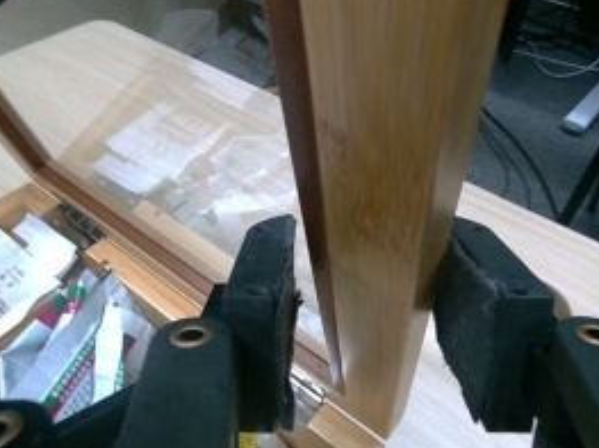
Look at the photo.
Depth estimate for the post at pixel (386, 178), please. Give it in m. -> roughly 0.071 m
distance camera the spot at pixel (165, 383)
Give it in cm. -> roughly 6.1 cm
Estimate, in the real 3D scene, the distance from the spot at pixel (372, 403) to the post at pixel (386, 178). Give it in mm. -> roughly 113 mm
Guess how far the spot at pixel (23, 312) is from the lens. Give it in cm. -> roughly 22.3 cm
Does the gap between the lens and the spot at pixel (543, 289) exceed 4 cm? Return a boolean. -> true
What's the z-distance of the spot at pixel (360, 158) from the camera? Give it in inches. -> roughly 2.8 in
